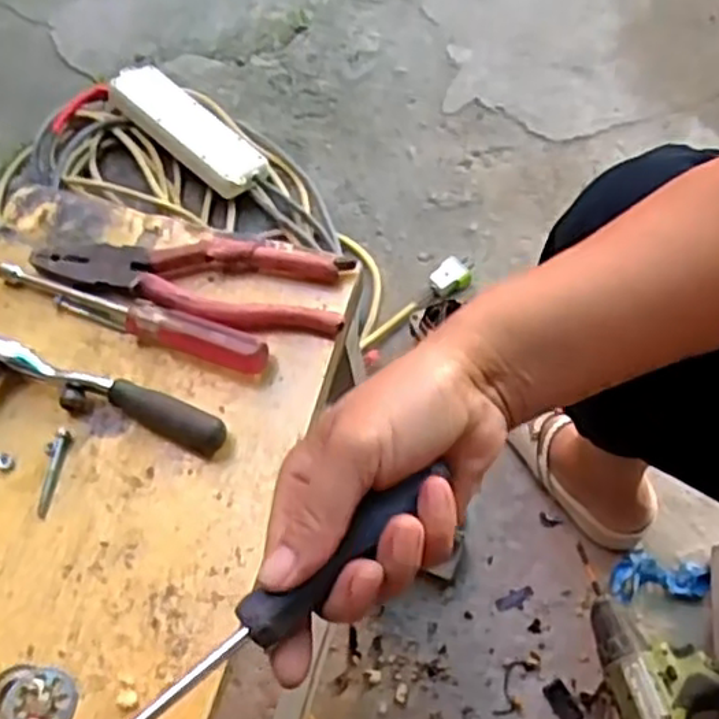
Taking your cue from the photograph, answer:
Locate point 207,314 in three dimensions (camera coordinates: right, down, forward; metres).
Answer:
(-0.088, -0.027, 0.491)

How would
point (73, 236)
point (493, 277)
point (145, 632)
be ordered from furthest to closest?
point (493, 277) → point (73, 236) → point (145, 632)

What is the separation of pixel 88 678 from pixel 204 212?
0.728m

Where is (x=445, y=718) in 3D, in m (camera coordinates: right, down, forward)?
(0.086, 0.351, 0.804)

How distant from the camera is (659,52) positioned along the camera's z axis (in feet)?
3.778

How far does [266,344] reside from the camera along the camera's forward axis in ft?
1.629

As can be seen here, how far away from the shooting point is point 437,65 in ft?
3.776

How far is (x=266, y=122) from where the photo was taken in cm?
112.6

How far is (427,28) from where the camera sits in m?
1.169

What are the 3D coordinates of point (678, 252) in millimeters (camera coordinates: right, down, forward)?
(143, -48, 361)

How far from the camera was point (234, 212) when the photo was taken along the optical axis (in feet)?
3.494

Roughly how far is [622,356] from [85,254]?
32.7 centimetres

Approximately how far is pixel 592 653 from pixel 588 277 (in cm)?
57.3

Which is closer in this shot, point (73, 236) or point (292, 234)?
point (73, 236)

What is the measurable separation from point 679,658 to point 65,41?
3.780ft

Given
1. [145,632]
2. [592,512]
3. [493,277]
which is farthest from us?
[493,277]

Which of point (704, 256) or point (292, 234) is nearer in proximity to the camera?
point (704, 256)

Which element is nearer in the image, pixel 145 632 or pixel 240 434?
pixel 145 632

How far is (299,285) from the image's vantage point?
507 mm

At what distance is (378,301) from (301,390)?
21.98 inches

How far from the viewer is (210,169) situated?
40.92 inches

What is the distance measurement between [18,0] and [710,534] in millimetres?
1217

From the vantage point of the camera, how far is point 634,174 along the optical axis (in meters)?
0.489
